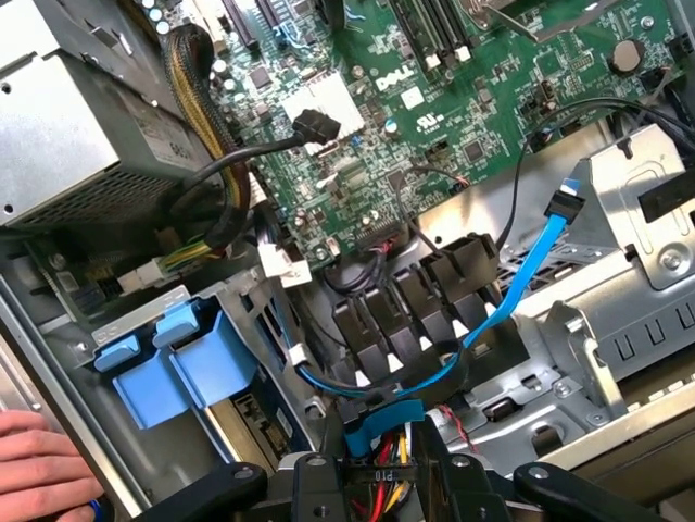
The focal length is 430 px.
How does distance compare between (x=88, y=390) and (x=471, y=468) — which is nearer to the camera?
(x=471, y=468)

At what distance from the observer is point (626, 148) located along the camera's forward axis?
0.226 metres

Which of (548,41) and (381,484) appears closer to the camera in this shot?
(381,484)

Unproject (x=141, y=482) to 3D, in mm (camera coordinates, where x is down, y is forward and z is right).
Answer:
(93, 181, -88)

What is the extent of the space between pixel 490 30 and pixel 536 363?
0.226m

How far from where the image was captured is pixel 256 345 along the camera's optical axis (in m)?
0.189

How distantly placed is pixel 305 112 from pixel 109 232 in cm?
12.8

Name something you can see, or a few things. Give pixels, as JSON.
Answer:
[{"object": "blue data cable", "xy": [518, 285]}]

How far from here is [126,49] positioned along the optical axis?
0.767 ft

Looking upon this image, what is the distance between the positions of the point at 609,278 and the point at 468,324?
0.083 meters

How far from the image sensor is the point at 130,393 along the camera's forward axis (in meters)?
0.179

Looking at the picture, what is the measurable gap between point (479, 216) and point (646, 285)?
121 millimetres

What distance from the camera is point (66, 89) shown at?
15.4 centimetres

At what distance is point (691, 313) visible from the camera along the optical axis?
238 millimetres

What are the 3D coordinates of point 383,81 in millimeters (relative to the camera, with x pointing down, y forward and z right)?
(-129, 298, 26)

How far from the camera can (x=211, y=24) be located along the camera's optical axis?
278mm

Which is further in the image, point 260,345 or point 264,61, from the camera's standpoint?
point 264,61

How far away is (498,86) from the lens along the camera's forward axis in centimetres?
30.0
